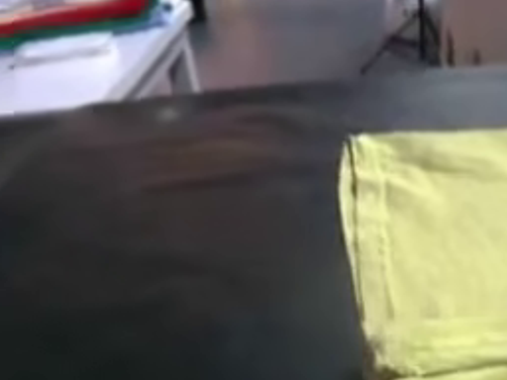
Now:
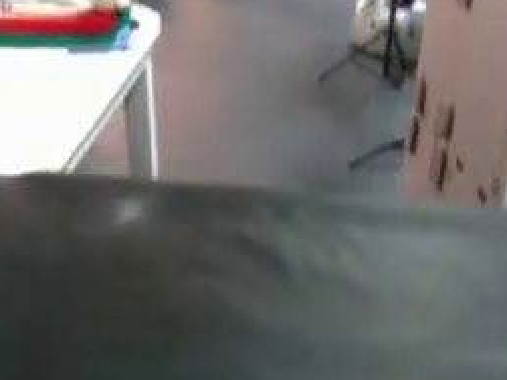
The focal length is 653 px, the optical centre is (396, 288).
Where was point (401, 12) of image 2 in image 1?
out of view
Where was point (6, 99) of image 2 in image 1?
[67, 71]
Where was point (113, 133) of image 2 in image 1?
hidden
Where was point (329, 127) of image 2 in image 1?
hidden
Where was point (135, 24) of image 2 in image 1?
[169, 7]
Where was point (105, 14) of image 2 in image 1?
out of view
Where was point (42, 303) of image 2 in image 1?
[105, 172]
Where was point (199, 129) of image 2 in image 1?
hidden
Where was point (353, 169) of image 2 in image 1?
hidden
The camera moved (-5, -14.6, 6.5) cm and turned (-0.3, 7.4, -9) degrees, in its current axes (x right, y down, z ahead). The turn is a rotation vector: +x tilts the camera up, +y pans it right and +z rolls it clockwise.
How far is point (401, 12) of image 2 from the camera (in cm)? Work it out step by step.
In image 1: out of view, so can't triangulate
Estimated depth ≈ 374.1 cm
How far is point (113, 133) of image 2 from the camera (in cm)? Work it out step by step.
In image 1: hidden, so can't triangulate
Estimated depth ≈ 246.5 cm
